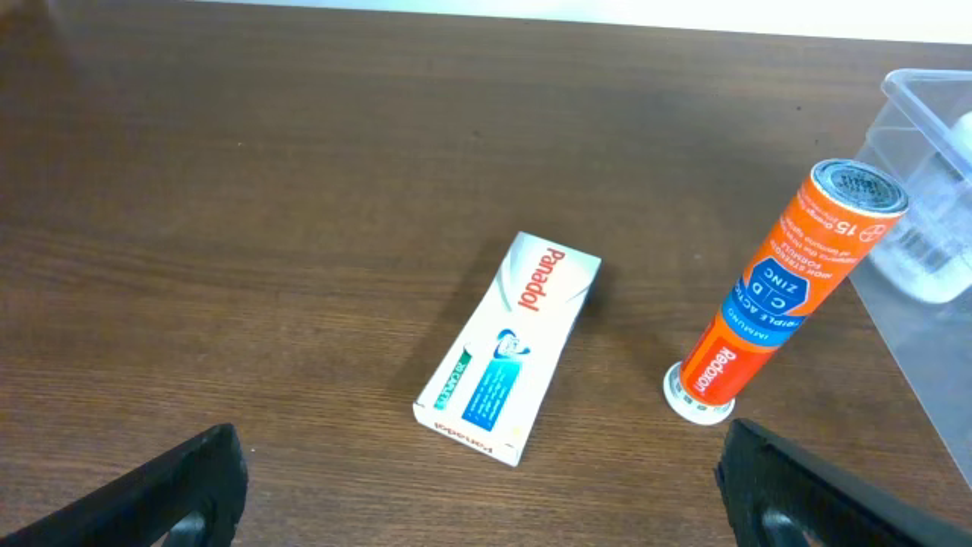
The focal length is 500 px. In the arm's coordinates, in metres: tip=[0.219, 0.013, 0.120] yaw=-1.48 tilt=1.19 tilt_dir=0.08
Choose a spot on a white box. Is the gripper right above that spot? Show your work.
White box: pixel (477, 403)
Spot straight below the gripper: below the picture
Gap right in the picture ~ 0.000 m
Gap up in the picture ~ 0.063 m
Picture right, in the arm's axes = (cos(yaw), sin(yaw)) = (cos(-1.48), sin(-1.48)) = (0.091, -0.996)
Picture up, in the arm's axes = (-sin(yaw), cos(yaw)) = (0.996, 0.091)
Move = gap right * picture right + gap up * picture up = 0.000 * (0.091, -0.996) + 0.063 * (0.996, 0.091) = (0.063, 0.006) m
Goal = tip + move = (0.219, 0.013) + (0.063, 0.006) = (0.282, 0.019) m
Length of the move = sqrt(0.063**2 + 0.006**2) = 0.063 m
Lined up (within 0.02 m)? 0.063 >= 0.02, so no
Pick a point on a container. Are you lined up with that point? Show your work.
Container: pixel (913, 278)
Spot straight below the gripper: below the picture
Gap right in the picture ~ 0.232 m
Gap up in the picture ~ 0.137 m
Picture right, in the arm's axes = (cos(yaw), sin(yaw)) = (cos(-1.48), sin(-1.48)) = (0.091, -0.996)
Picture up, in the arm's axes = (-sin(yaw), cos(yaw)) = (0.996, 0.091)
Move = gap right * picture right + gap up * picture up = 0.232 * (0.091, -0.996) + 0.137 * (0.996, 0.091) = (0.158, -0.219) m
Goal = tip + move = (0.219, 0.013) + (0.158, -0.219) = (0.377, -0.206) m
Length of the move = sqrt(0.158**2 + (-0.219)**2) = 0.270 m
Lined up (within 0.02 m)? 0.270 >= 0.02, so no
